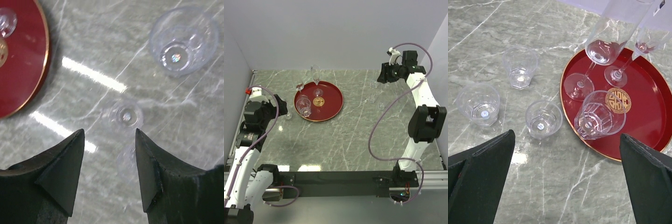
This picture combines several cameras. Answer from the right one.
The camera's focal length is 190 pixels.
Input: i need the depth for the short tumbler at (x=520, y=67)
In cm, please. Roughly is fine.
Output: 41
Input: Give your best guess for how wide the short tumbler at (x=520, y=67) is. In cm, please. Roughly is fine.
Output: 7
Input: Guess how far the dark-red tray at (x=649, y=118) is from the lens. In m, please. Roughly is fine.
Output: 0.46
